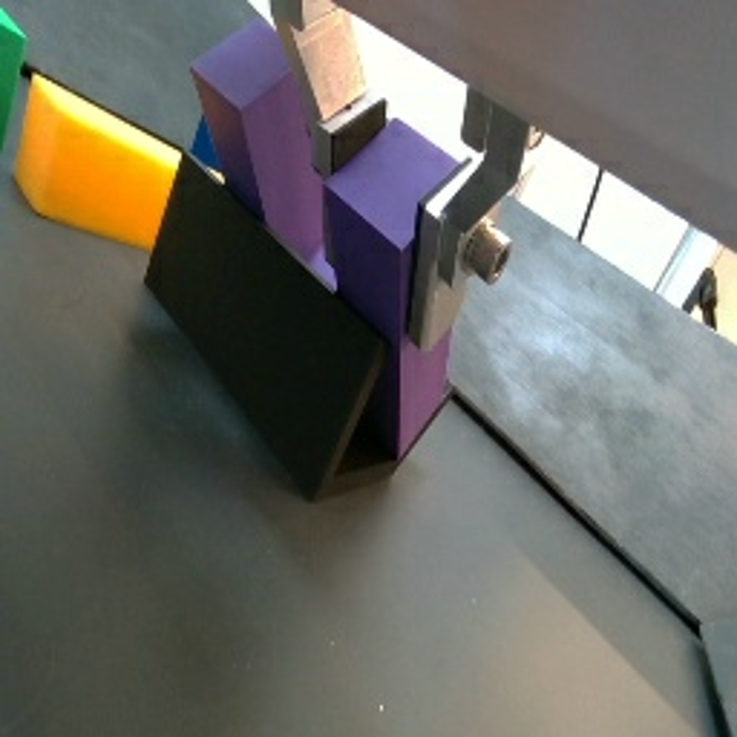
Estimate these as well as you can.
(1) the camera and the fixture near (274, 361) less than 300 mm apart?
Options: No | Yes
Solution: Yes
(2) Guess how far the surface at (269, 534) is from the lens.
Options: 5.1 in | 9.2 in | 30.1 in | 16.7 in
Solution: 5.1 in
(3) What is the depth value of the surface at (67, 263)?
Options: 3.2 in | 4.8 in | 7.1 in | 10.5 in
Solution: 7.1 in
